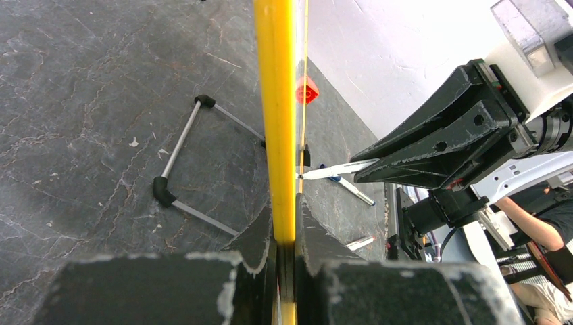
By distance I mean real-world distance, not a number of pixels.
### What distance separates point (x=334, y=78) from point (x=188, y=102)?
21.7 in

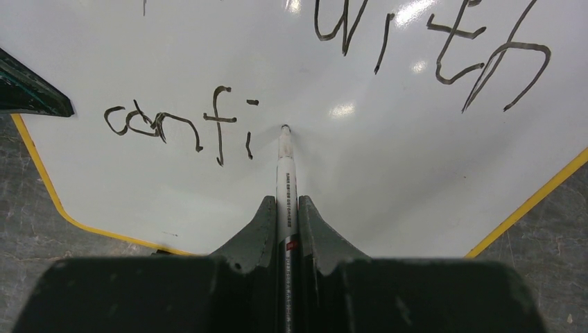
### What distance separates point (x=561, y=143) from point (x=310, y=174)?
5.5 in

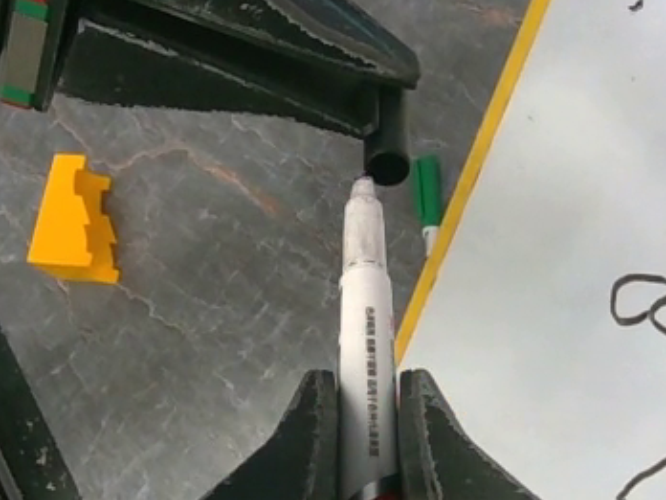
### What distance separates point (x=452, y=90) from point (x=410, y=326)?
6.6 in

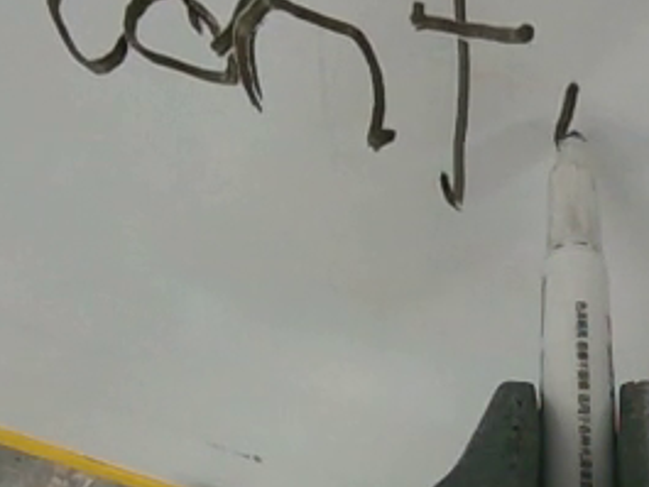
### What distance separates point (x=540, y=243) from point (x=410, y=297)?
1.3 in

